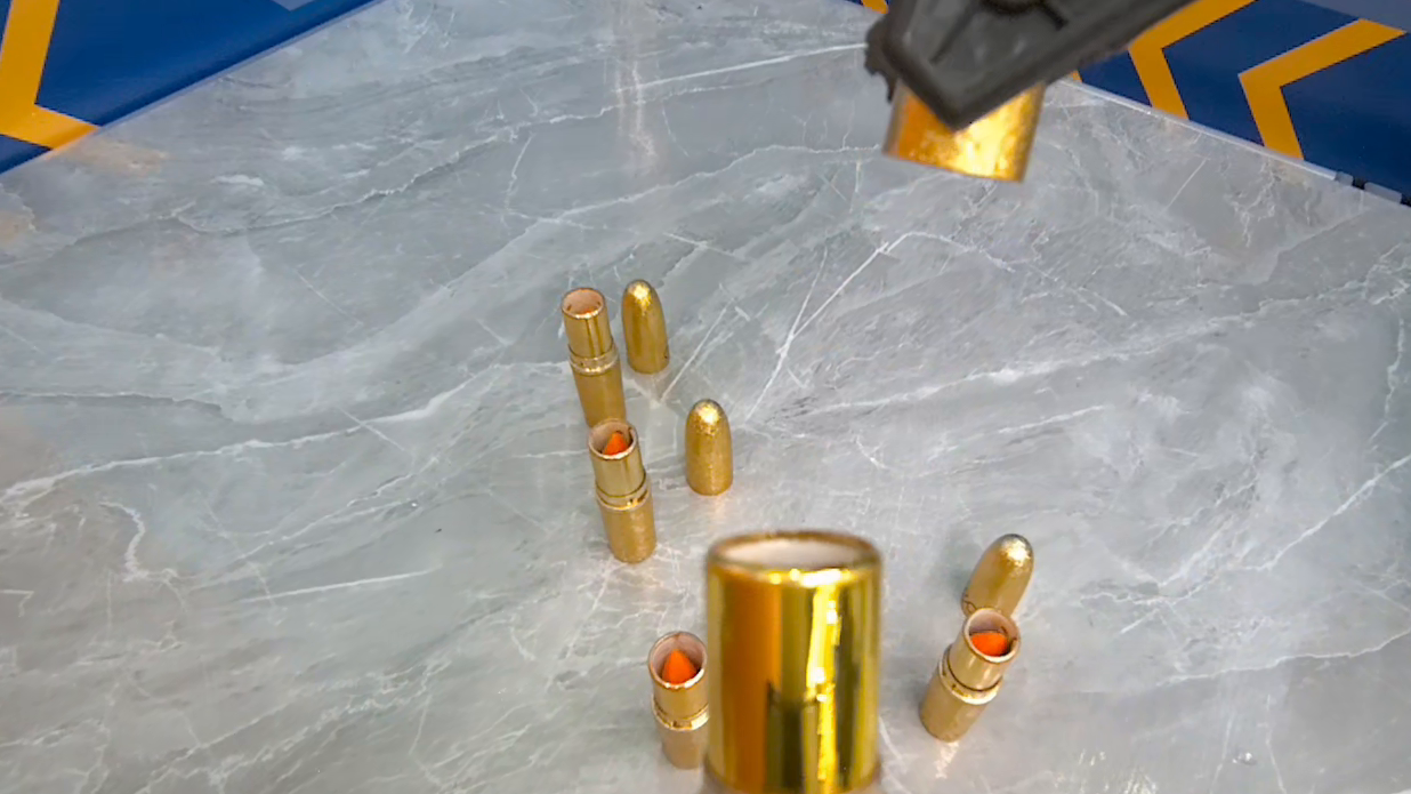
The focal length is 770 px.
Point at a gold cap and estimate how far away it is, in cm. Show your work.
Location: (790, 580)
Edge pixels: (708, 665), (878, 667)
Span in pixels = sqrt((878 - 708)^2 + (667 - 665)^2) = 170 px
Physical span: about 1.5 cm
Distance = focal length * physical span / span in pixels = 770 * 1.5 / 170 = 6.8 cm
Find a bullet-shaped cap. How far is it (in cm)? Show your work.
Location: (707, 442)
Edge pixels: (708, 399), (708, 495)
Span in pixels = 495 - 399 = 96 px
Physical span: about 3.9 cm
Distance = focal length * physical span / span in pixels = 770 * 3.9 / 96 = 31.3 cm
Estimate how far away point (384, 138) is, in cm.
44.2
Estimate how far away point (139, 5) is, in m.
0.458
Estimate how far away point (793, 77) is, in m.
0.503
